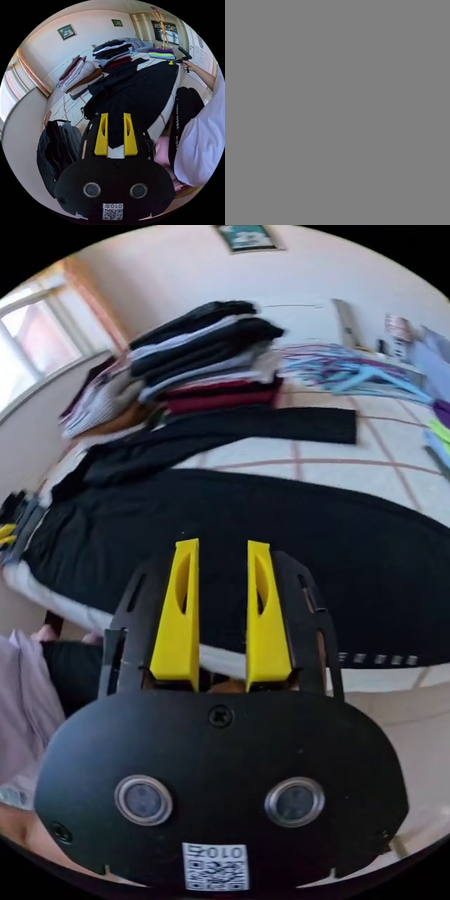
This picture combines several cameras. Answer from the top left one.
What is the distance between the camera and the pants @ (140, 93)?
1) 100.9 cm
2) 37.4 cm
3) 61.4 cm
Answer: 2
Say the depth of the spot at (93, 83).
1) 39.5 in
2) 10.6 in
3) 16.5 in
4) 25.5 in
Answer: 4
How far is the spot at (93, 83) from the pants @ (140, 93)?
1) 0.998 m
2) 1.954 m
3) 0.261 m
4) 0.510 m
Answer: 4
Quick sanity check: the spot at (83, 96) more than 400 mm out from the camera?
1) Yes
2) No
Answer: 1
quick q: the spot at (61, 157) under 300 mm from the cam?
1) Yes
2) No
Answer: 1
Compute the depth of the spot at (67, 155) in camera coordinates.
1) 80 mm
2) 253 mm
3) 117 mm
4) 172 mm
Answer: 4
